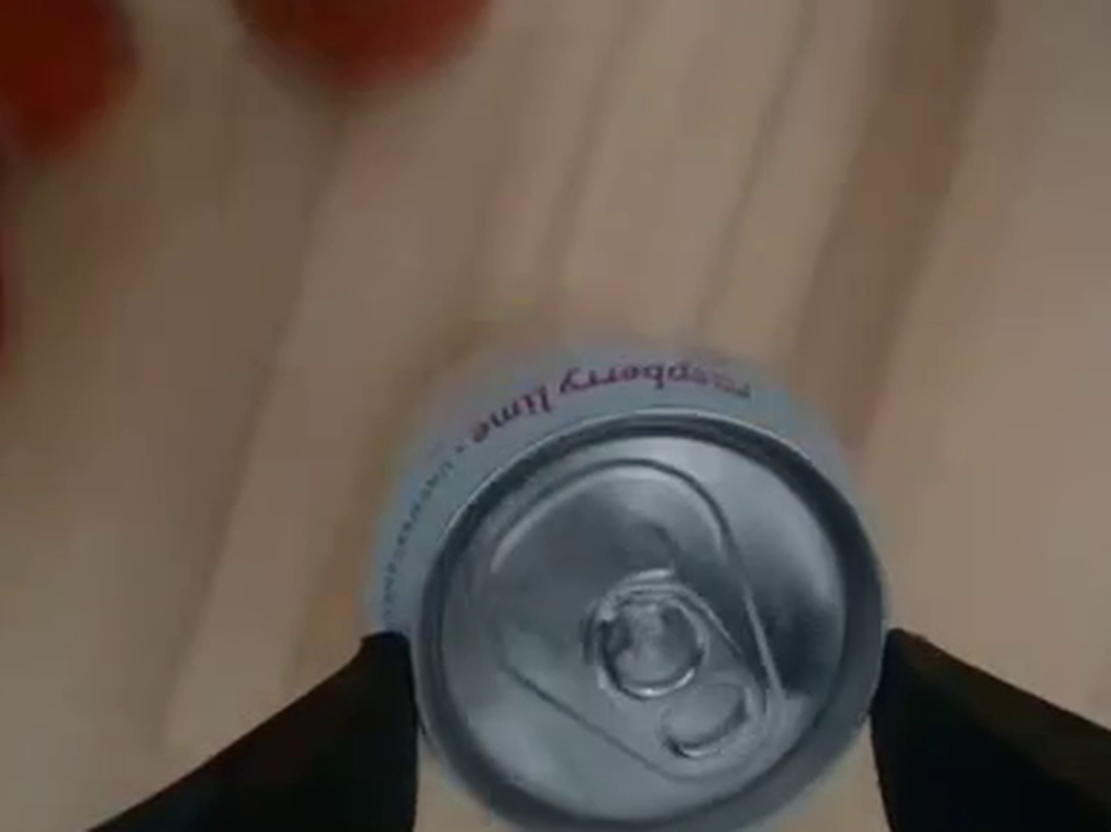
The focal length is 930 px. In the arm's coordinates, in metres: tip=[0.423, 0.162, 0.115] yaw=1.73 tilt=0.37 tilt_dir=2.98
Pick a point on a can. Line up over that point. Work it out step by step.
Can: pixel (630, 592)
Spot straight below the gripper: (628, 687)
Error right in the image ≈ 0.000 m
Error up in the image ≈ 0.011 m
Image right, in the arm's axes = (cos(yaw), sin(yaw)) = (cos(1.73), sin(1.73)) = (-0.159, 0.987)
Image up, in the arm's axes = (-sin(yaw), cos(yaw)) = (-0.987, -0.159)
Move = error right * image right + error up * image up = 0.000 * (-0.159, 0.987) + 0.011 * (-0.987, -0.159) = (-0.011, -0.002) m
New position = tip + move = (0.423, 0.162) + (-0.011, -0.002) = (0.412, 0.160) m
Length of the move = sqrt((-0.011)^2 + (-0.002)^2) = 0.011 m
Already lined up (within 0.02 m)? 0.011 < 0.02, so yes
